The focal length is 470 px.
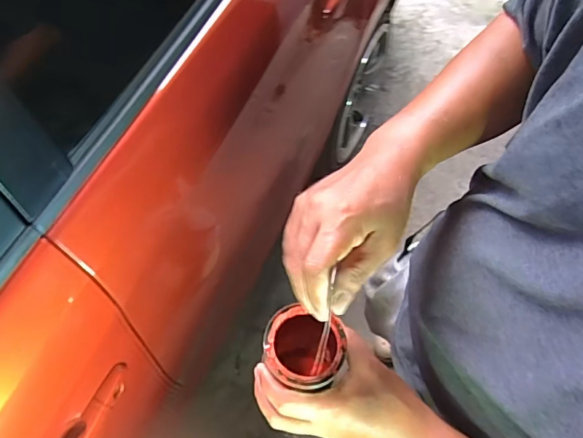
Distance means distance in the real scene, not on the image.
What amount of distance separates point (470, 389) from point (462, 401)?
0.105 feet

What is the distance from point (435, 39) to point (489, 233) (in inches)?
74.41

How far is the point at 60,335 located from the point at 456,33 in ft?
6.696

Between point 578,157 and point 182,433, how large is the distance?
1.359 meters

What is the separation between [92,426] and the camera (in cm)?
57.1

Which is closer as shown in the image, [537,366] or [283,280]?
[537,366]

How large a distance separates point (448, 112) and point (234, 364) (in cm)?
118.7

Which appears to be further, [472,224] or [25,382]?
[25,382]

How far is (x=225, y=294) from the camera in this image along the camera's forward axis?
1477 millimetres

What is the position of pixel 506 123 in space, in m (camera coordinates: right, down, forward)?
(0.207, -0.092, 0.441)

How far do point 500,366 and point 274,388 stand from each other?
184mm

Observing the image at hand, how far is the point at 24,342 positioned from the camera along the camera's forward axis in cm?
50.2

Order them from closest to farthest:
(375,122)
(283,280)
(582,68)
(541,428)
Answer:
(582,68)
(541,428)
(283,280)
(375,122)

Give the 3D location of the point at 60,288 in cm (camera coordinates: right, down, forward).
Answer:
(-24.7, 7.4, 50.8)

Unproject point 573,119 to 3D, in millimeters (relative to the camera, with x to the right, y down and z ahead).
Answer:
(175, -62, 283)

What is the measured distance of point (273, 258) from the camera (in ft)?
5.043

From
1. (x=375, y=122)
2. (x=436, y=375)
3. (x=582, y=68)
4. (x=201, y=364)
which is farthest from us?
(x=375, y=122)

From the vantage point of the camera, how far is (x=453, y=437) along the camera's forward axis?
0.409 m

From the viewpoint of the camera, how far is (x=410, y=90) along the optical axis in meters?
1.916

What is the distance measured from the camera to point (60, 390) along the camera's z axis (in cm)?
54.0

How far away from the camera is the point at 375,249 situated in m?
0.337

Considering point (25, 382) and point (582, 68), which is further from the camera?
point (25, 382)

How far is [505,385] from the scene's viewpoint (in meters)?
0.343
